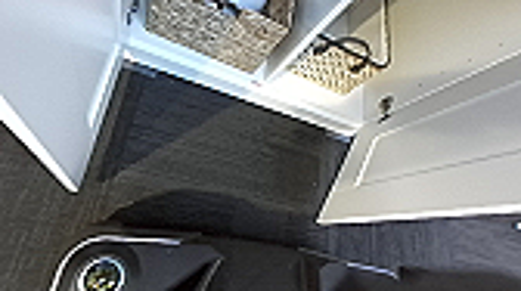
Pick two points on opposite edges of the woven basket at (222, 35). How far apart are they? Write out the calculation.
Physical size ≈ 30.3 cm
Edges: (159, 35), (283, 35)
Size in the image = 283 - 159 = 124 px
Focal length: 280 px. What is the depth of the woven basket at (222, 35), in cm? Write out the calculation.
Depth = focal length · physical size / size in the image = 280 · 30.3 / 124 = 68.4 cm
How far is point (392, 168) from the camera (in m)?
0.673
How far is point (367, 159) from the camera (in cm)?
79.2
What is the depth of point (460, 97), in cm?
64.5
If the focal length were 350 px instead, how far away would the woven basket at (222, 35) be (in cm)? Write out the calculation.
Depth = focal length · physical size / size in the image = 350 · 30.3 / 124 = 85.5 cm
